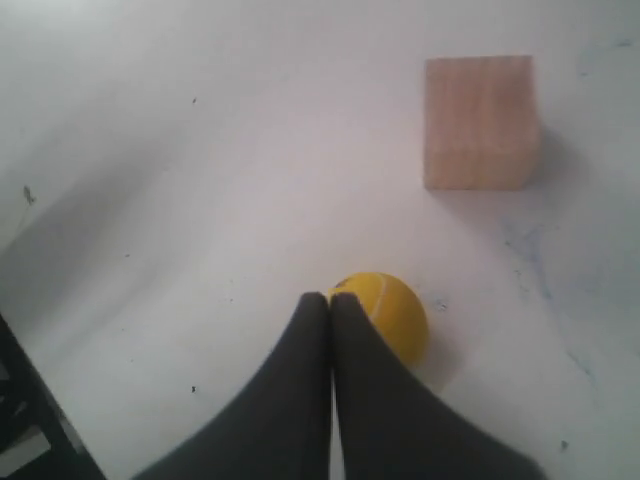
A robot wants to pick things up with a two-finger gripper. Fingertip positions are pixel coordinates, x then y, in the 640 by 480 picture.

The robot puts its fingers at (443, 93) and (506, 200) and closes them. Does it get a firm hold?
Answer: No

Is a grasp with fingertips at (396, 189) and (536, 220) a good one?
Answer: No

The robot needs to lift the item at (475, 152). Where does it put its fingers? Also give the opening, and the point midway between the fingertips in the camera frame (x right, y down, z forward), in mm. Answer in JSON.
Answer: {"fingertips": [[402, 129], [544, 128]], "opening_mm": 85, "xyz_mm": [96, -57, 312]}

